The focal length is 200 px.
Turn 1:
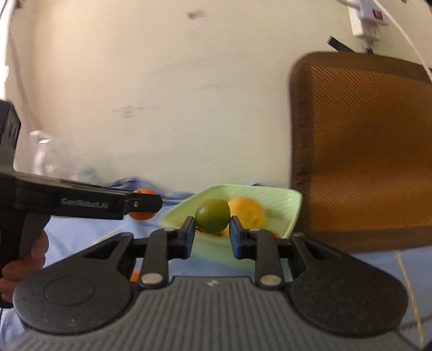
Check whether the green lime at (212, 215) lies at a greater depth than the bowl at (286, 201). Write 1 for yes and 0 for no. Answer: 0
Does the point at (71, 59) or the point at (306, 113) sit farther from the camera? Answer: The point at (71, 59).
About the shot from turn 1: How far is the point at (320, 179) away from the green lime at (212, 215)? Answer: 24.6 centimeters.
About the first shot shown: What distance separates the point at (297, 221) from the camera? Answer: 28.1 centimeters.
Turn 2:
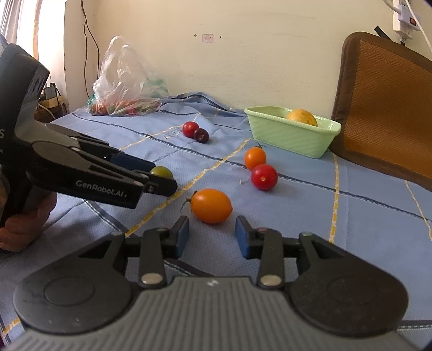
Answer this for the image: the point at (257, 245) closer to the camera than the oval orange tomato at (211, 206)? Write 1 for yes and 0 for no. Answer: 1
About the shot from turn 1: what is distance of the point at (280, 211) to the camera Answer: 30.7 centimeters.
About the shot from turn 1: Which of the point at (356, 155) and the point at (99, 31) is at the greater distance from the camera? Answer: The point at (99, 31).
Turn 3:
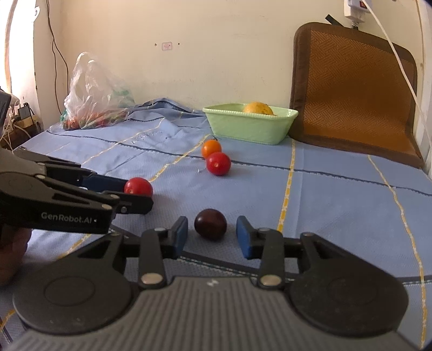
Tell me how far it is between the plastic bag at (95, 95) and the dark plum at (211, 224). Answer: 52.7 centimeters.
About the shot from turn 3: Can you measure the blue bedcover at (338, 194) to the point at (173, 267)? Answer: 18.7 centimeters.
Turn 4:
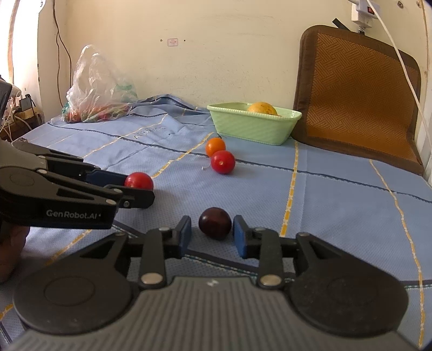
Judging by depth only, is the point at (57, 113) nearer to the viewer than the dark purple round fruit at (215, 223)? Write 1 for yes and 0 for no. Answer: 0
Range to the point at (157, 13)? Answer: 42.4 centimeters.
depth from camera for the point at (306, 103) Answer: 41.6 centimeters.
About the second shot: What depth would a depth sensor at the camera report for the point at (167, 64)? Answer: 53.0 centimeters.
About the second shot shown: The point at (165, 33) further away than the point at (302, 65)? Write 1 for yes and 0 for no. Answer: 1
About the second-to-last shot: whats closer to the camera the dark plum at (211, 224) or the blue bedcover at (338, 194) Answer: The dark plum.
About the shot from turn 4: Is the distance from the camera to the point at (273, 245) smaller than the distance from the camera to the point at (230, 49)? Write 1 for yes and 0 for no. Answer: 1
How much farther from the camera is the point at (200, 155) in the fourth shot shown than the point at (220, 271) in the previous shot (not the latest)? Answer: 15.6 centimeters.
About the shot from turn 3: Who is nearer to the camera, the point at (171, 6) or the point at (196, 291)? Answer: The point at (196, 291).
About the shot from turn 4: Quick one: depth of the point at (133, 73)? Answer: 54.5 centimeters.
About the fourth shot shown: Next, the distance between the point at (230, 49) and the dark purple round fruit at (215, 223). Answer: 45.2 centimeters.
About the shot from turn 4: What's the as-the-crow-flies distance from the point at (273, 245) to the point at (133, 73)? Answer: 64.3 centimeters.
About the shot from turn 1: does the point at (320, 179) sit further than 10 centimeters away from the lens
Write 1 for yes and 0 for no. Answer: 1
